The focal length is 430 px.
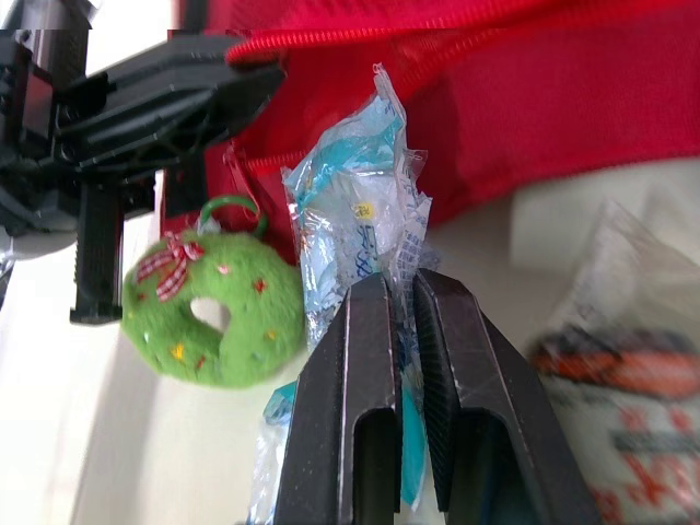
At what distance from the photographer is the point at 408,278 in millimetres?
95

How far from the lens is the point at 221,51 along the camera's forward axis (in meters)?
0.12

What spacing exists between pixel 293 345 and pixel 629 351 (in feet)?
0.32

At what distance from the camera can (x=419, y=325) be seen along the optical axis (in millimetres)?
86

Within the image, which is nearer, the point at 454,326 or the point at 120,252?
the point at 454,326

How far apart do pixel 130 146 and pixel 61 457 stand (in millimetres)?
244

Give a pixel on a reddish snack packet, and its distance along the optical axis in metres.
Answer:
(623, 361), 0.079 metres

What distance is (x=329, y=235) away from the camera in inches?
4.63

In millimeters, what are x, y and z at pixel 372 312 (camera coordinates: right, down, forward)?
(3, 8, 75)

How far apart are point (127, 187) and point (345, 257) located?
3.58 inches

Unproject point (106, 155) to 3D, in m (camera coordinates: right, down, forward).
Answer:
(-0.074, -0.033, 0.127)

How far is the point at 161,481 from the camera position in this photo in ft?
0.60

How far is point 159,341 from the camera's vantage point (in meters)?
0.15

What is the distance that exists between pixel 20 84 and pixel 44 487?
27.4 cm

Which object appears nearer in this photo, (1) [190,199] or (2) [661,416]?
(2) [661,416]

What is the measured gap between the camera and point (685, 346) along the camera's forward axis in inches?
2.97

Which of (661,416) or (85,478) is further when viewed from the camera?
(85,478)

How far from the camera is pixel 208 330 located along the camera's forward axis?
0.16 meters
